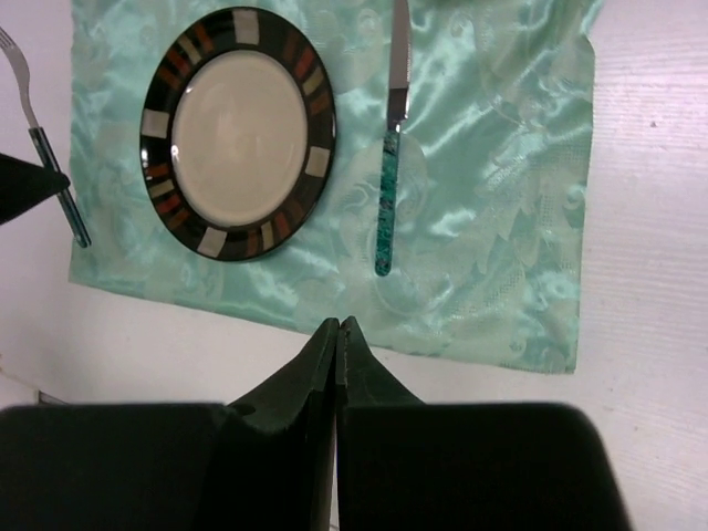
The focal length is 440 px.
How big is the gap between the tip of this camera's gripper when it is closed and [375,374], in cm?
5.7

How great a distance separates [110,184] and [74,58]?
0.155 m

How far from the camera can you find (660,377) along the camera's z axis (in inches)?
11.26

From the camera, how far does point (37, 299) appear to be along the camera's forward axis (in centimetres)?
58.1

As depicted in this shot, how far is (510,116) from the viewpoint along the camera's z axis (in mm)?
305

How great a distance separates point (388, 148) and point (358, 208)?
54mm

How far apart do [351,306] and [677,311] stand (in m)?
0.231

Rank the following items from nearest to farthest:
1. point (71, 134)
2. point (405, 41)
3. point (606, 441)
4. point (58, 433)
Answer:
point (58, 433) → point (606, 441) → point (405, 41) → point (71, 134)

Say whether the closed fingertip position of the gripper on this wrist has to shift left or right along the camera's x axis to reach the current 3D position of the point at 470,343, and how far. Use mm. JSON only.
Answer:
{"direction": "right", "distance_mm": 92}

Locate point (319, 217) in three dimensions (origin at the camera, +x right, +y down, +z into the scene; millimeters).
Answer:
(-32, -45, 381)

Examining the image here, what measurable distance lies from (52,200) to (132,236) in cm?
15.3

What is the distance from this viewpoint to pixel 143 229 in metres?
0.478

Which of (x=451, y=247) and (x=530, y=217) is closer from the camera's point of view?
(x=530, y=217)

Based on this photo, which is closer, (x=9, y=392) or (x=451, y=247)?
(x=451, y=247)

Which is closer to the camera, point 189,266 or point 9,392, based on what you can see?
point 189,266

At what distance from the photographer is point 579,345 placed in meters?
0.304

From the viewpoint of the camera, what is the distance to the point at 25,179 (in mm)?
366

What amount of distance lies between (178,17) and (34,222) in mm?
339

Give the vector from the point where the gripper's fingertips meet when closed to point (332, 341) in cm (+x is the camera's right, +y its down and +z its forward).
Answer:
(-0.1, 0.0, -3.2)

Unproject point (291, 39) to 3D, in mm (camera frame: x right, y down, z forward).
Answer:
(-54, -190, 360)

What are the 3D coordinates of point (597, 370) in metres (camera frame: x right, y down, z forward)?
(0.168, 0.071, 0.302)

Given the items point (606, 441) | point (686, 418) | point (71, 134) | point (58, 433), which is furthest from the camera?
point (71, 134)

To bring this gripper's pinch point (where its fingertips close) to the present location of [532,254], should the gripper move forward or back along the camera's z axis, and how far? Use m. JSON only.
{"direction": "forward", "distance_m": 0.159}

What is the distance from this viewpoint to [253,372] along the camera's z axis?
1.430 ft

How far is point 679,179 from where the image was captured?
0.893ft

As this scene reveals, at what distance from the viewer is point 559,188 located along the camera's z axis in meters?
0.297

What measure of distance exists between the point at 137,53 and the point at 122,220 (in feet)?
0.589
